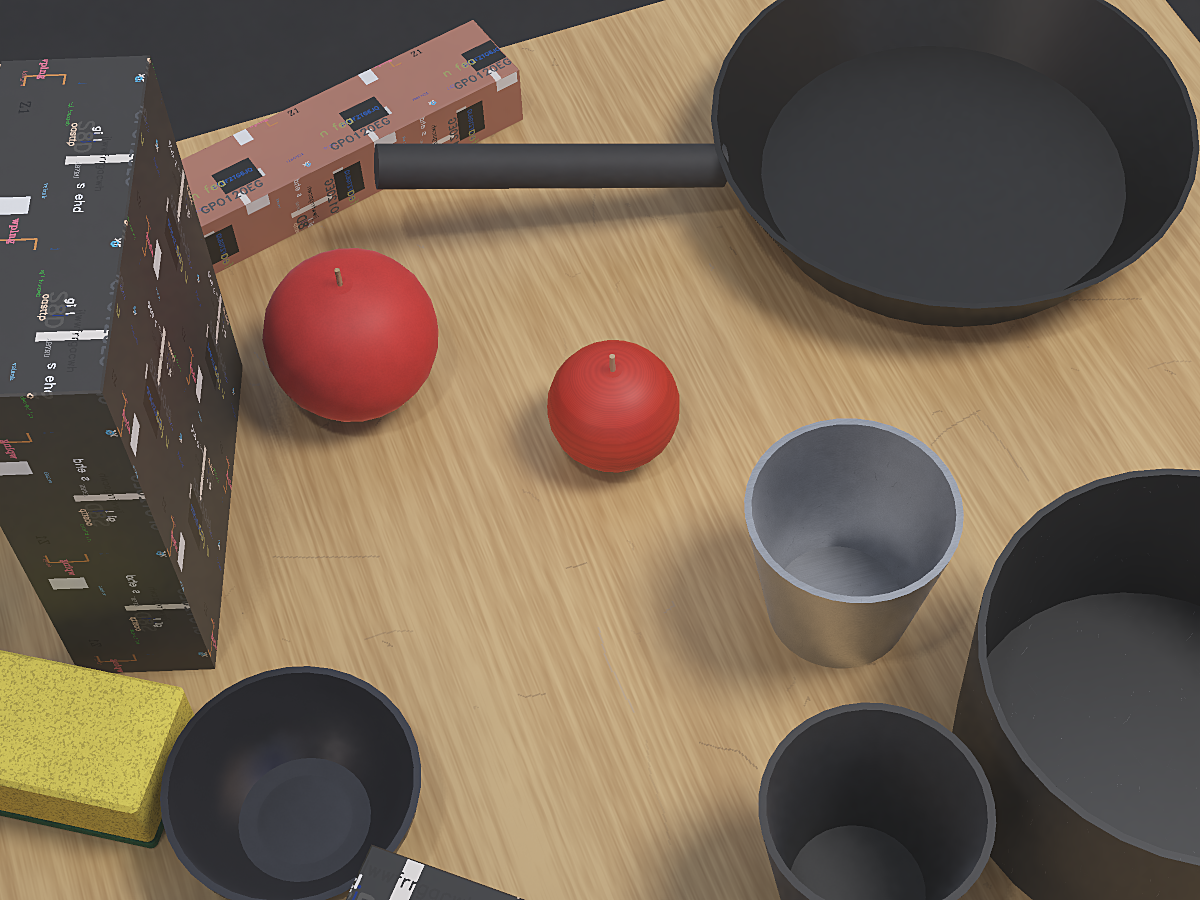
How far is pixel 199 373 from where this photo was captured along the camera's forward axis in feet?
2.704

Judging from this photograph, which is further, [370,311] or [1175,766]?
[370,311]

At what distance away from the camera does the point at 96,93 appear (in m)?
0.742

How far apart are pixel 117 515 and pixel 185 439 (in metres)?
0.071

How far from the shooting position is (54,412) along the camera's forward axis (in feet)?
2.200

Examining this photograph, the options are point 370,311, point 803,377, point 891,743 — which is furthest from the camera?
point 803,377

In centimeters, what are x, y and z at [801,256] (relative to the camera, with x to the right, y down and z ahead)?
(9.5, -9.1, 89.9)

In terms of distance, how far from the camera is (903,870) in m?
0.771

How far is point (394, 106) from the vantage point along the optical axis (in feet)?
3.179

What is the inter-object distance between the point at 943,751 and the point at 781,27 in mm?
436

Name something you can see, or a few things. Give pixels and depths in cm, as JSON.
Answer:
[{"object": "bowl", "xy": [290, 785], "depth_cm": 79.8}]

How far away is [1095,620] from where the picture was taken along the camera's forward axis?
0.833m

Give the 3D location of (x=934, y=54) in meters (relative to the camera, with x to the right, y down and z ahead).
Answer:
(0.180, -0.213, 1.028)

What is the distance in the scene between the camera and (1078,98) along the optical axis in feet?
3.306

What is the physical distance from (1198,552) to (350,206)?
45.3cm

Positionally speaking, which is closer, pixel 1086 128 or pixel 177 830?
pixel 177 830

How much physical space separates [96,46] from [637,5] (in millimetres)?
545

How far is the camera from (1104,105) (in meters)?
0.996
